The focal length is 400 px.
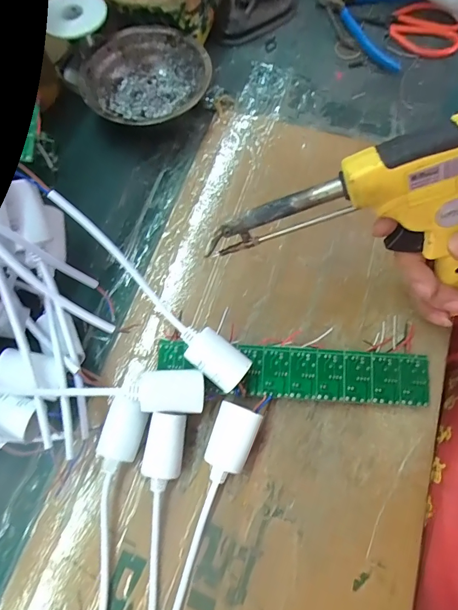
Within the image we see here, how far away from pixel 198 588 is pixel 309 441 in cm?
12.5

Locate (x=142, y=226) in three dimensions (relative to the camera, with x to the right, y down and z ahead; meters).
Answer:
(-0.081, -0.074, 0.375)

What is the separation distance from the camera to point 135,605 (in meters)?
0.27

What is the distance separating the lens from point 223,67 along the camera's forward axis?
442 millimetres

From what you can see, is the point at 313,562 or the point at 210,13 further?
the point at 210,13

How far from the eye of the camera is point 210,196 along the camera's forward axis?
380 millimetres

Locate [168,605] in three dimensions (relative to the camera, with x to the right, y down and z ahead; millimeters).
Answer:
(-41, 203, 267)

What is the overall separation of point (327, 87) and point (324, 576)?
44.5 cm

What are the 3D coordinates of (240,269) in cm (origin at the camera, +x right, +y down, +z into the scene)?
(1.0, -3.1, 34.6)

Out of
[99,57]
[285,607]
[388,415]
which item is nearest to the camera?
[285,607]

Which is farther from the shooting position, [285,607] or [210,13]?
[210,13]

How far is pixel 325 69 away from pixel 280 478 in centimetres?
40.9

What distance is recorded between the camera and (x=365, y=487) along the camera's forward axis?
0.29 metres

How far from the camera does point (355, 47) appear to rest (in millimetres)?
436

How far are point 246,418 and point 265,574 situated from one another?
0.10m

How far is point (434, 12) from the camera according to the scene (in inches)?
17.16

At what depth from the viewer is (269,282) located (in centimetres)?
34.2

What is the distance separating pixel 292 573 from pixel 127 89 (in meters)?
0.45

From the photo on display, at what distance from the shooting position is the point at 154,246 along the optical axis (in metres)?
0.37

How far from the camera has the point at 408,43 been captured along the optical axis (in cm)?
43.1

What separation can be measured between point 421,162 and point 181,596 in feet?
1.03

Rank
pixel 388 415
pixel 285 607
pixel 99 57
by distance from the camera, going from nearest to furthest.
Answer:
pixel 285 607 < pixel 388 415 < pixel 99 57

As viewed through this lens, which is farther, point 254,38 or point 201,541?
point 254,38
